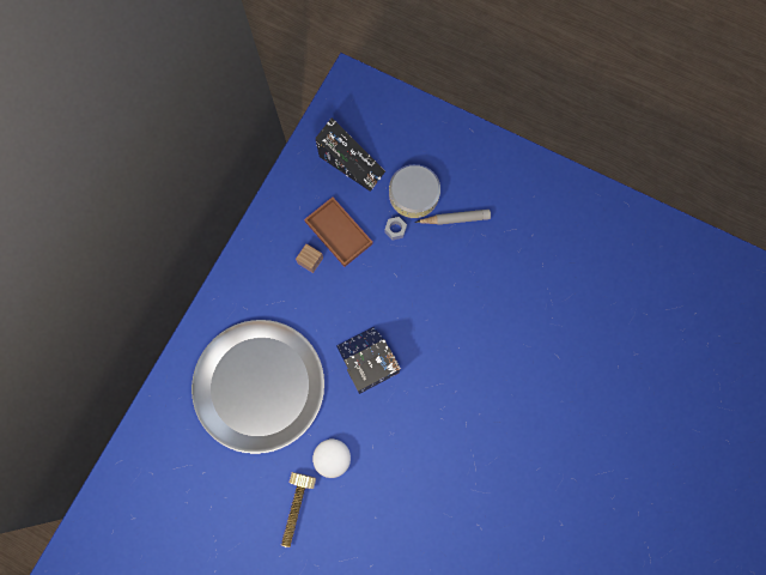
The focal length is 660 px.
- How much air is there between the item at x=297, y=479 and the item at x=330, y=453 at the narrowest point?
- About 0.01 m.
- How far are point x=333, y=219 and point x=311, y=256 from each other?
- About 0.08 m.
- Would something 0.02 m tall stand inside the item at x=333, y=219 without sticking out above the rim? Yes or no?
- No.
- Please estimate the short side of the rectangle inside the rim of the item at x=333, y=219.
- About 0.05 m.
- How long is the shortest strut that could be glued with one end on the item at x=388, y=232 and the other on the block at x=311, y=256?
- About 0.11 m.
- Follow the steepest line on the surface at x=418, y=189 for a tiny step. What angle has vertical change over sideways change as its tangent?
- About 0°.
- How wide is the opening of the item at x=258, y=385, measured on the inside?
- About 0.20 m.
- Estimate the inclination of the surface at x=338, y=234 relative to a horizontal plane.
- About 0°.
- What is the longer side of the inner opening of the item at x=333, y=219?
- About 0.10 m.
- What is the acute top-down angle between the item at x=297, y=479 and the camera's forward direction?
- About 13°.
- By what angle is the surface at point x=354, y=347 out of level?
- About 63°.
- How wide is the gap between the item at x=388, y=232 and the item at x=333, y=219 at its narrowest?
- About 0.03 m.
